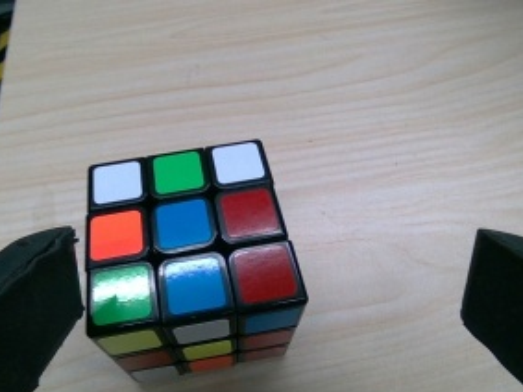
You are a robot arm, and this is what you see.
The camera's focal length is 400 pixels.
Would you mind estimating how wide the colour cube is? Report lengths in m.
=> 0.054 metres
How far into the scene is the colour cube, counting from the camera? Report lengths in m.
=> 0.102 metres
